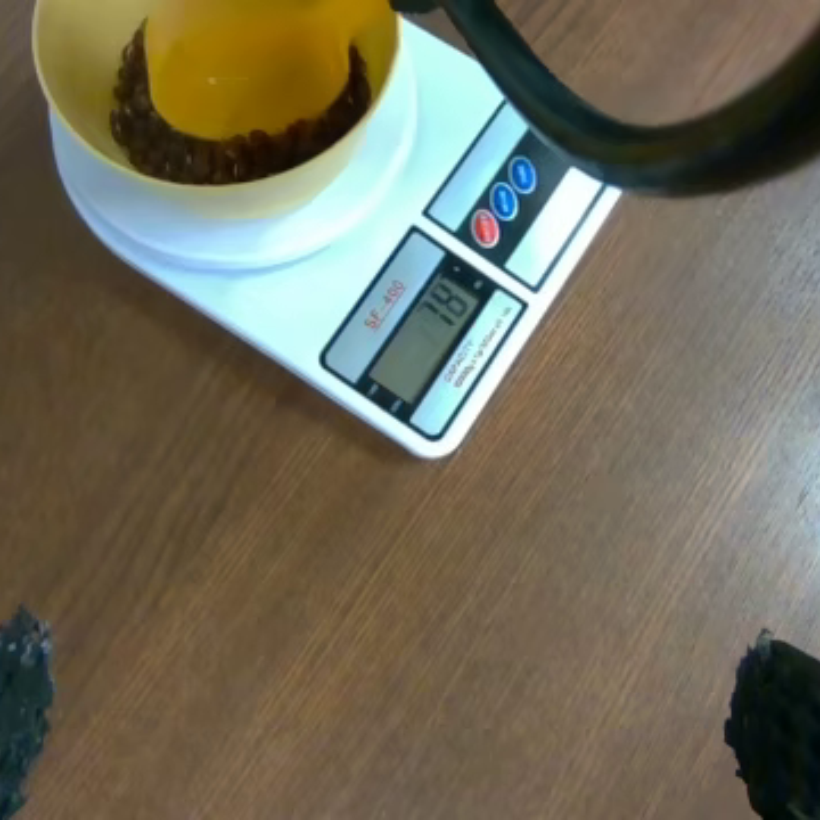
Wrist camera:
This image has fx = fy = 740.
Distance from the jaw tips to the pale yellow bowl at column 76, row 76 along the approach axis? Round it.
20 centimetres

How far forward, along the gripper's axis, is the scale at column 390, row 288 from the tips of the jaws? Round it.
21 centimetres

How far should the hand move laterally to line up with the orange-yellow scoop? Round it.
left by 5 centimetres

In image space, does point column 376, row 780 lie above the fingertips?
no

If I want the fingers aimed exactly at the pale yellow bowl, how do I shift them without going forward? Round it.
left by 11 centimetres, then up by 6 centimetres

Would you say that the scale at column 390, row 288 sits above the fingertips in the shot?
yes

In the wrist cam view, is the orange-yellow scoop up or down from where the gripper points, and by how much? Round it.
up by 7 centimetres

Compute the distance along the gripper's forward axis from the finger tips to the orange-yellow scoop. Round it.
21 centimetres

